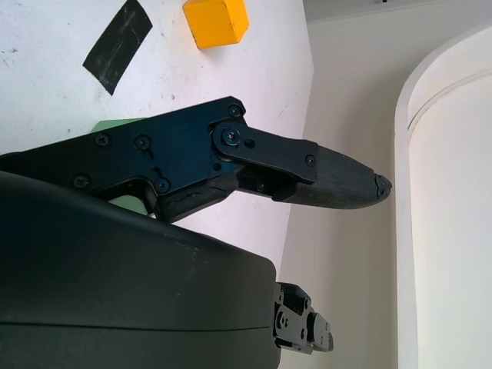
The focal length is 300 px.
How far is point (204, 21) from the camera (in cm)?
31.7
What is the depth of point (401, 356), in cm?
63.1
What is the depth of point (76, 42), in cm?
19.8
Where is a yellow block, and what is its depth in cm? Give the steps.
Location: (217, 22)
Endpoints: (188, 24), (248, 24)
Span in pixels = 248 - 188 = 60 px
Actual span ≈ 6.8 cm
Depth = focal length · actual span / span in pixels = 300 · 6.8 / 60 = 34.0 cm
